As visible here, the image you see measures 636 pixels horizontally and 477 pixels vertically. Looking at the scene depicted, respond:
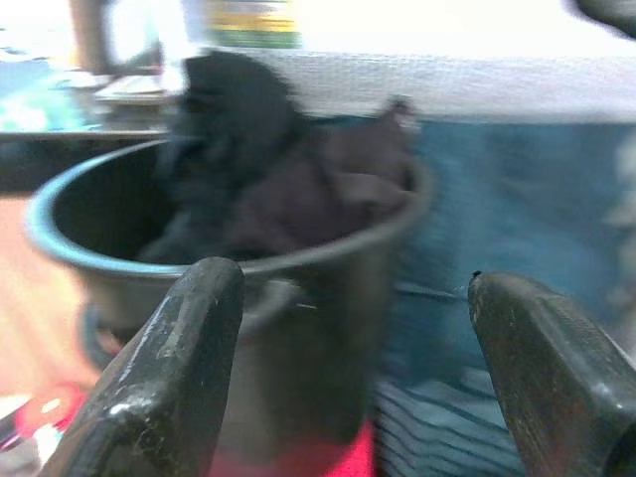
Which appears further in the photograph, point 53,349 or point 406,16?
point 53,349

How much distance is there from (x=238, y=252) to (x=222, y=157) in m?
0.093

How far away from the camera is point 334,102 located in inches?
16.09

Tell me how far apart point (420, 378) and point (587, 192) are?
1.041 feet

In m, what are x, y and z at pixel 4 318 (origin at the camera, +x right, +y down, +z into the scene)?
(-0.606, 0.149, 0.764)

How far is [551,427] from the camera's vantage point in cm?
6.7

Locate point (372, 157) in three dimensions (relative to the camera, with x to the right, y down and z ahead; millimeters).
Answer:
(36, -58, 280)

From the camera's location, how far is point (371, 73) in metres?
0.385

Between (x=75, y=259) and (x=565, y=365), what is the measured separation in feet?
0.729

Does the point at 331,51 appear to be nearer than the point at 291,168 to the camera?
No

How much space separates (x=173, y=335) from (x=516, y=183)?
1.518ft

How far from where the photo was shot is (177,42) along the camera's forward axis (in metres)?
0.384

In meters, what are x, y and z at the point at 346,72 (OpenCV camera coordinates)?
(0.024, -0.163, 0.386)

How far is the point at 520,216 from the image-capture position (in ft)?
1.534

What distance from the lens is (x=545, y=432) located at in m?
0.069

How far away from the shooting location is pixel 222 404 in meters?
0.081

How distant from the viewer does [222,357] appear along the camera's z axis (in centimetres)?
8.0

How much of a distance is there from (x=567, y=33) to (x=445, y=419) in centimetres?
51.2

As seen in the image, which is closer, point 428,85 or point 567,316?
point 567,316

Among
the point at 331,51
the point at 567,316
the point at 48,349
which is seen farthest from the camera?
the point at 48,349

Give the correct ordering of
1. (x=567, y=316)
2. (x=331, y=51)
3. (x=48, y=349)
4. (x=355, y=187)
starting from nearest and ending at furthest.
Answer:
(x=567, y=316)
(x=355, y=187)
(x=331, y=51)
(x=48, y=349)

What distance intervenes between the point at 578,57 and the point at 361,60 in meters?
0.204

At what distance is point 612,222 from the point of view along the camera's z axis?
1.588 feet
